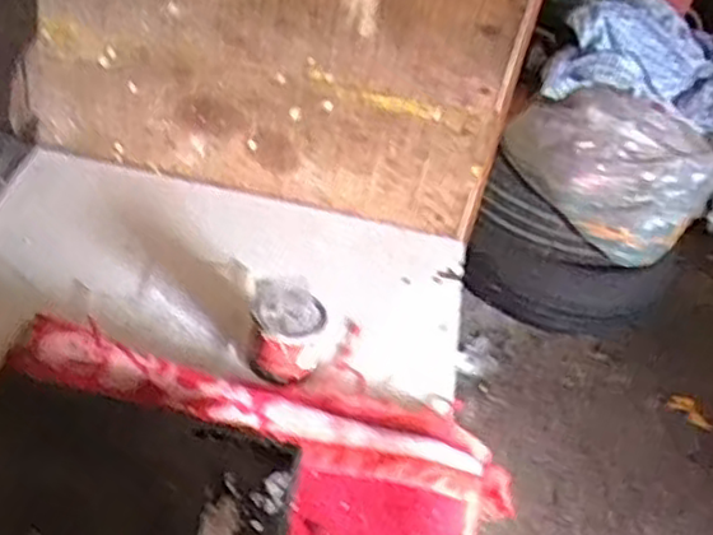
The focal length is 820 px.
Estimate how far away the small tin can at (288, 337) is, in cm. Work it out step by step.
Edge pixels: (286, 280), (286, 383)
True size ~ 10.4 cm
Apparent size = 383 - 280 = 103 px
Depth = focal length * true size / apparent size = 820 * 10.4 / 103 = 82.8 cm
